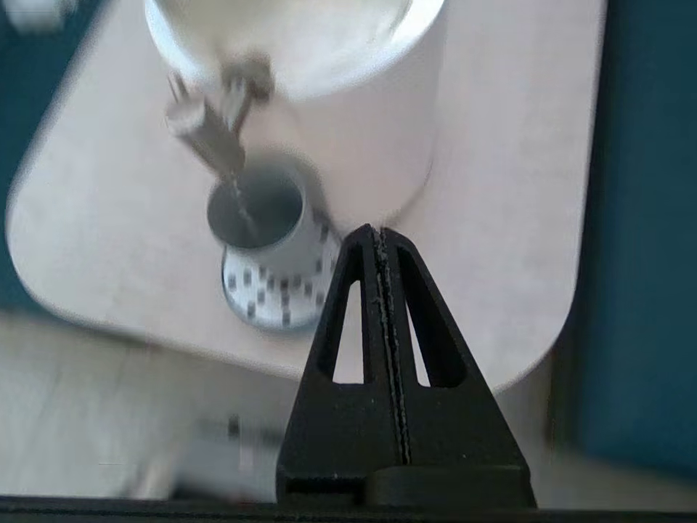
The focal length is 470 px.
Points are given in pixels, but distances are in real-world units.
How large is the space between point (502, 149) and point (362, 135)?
0.797 ft

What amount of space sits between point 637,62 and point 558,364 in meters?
0.604

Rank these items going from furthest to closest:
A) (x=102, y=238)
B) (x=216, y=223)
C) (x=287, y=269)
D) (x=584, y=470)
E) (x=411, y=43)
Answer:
(x=584, y=470) → (x=102, y=238) → (x=287, y=269) → (x=216, y=223) → (x=411, y=43)

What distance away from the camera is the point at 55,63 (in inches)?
40.66

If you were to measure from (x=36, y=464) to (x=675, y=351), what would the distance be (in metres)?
1.450

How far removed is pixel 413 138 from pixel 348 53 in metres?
0.112

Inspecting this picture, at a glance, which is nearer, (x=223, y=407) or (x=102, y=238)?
(x=102, y=238)

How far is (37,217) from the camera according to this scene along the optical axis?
54.9 centimetres

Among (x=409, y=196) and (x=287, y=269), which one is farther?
(x=409, y=196)

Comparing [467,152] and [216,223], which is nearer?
[216,223]

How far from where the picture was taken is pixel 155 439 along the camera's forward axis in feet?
3.842

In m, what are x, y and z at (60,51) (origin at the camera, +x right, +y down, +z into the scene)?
(-0.662, -0.480, 1.043)

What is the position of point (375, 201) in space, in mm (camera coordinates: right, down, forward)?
(24, -56, 440)

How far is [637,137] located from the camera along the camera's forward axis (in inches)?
33.15

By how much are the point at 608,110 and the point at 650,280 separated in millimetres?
336

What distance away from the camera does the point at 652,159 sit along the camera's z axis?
82.5 cm

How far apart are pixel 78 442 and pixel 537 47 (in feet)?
4.397

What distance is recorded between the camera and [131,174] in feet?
1.822

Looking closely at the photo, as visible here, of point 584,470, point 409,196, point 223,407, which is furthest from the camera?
point 223,407

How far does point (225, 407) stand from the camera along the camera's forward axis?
3.860 ft

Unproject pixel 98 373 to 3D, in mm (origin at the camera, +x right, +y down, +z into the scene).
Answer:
(-684, 306, 1247)

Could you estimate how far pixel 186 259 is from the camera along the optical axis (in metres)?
0.511

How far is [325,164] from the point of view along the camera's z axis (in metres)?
0.363
